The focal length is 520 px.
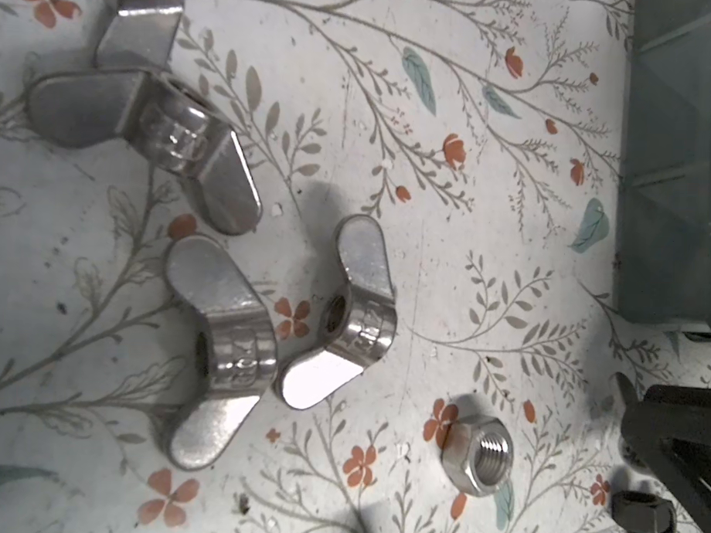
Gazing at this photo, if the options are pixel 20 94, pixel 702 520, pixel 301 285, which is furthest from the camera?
pixel 702 520

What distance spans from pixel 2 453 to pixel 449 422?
13.1 centimetres

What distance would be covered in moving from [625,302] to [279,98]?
0.18 meters

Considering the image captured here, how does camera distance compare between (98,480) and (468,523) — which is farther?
(468,523)

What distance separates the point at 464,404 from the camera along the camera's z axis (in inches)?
7.41

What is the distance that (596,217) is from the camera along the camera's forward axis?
244 millimetres

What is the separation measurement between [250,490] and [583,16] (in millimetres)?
242

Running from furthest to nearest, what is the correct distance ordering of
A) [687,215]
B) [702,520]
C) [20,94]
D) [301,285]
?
1. [687,215]
2. [702,520]
3. [301,285]
4. [20,94]

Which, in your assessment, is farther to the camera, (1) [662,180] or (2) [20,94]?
(1) [662,180]

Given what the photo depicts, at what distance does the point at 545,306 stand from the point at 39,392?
18.2 centimetres

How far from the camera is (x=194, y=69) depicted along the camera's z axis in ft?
0.47

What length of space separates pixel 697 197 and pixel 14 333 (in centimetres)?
24.7

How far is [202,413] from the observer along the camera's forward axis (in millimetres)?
129

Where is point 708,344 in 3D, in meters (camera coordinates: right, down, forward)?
(0.210, 0.044, 0.298)

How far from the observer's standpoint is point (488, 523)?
190 mm

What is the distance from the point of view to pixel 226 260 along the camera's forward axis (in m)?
0.13

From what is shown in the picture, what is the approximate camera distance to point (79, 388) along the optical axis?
12.2cm

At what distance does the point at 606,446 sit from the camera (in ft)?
0.77

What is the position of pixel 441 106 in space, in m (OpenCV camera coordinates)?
(0.032, -0.054, 0.194)

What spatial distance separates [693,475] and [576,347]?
0.209ft

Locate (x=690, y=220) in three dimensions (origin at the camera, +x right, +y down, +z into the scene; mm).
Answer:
(144, -18, 219)

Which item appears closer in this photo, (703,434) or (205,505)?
(205,505)

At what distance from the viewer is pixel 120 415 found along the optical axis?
126 mm
